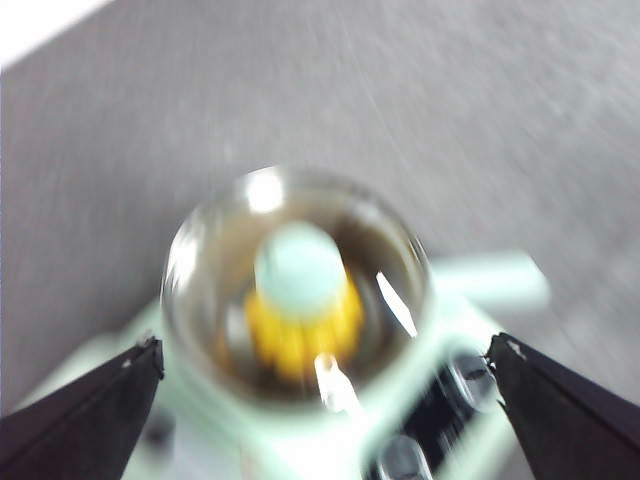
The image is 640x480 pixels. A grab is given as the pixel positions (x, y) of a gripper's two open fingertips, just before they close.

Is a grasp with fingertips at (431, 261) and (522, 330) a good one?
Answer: Yes

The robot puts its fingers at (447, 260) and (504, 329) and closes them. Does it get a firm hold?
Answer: Yes

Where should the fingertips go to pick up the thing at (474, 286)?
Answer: [[469, 265], [487, 325]]

